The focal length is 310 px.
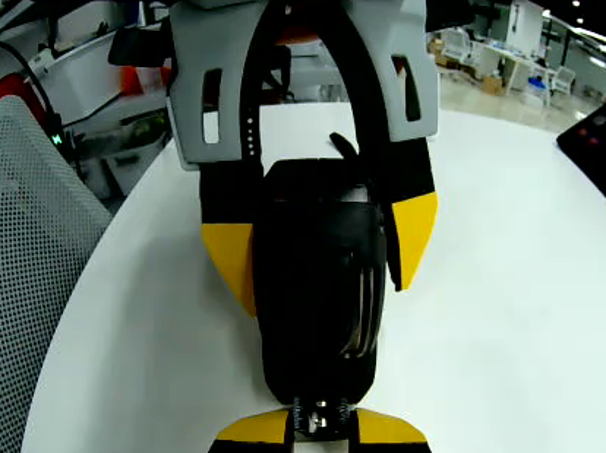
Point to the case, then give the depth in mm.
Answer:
(318, 297), 99 mm

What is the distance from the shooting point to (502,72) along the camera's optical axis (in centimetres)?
313.8

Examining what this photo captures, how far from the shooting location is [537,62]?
3169mm

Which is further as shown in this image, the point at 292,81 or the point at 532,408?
the point at 292,81

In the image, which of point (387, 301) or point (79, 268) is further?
point (79, 268)

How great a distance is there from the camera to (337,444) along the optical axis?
113 mm

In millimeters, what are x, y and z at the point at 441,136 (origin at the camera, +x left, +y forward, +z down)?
(-181, 372, -124)

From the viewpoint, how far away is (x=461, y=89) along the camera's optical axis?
305.1 cm

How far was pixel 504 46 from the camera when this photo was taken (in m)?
3.440

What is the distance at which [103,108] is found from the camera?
99.3cm

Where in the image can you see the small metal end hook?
[318, 417]

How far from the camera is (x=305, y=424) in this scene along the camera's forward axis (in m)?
0.107

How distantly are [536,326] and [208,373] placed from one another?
197mm

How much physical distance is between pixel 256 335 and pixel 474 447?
130 mm

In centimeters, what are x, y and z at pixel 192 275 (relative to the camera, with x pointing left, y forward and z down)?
(7.5, 19.9, 3.2)

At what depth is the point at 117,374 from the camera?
0.139 metres

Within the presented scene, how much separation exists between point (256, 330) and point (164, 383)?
0.198ft

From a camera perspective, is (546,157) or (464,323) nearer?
(464,323)

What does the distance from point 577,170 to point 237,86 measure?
1.582 ft
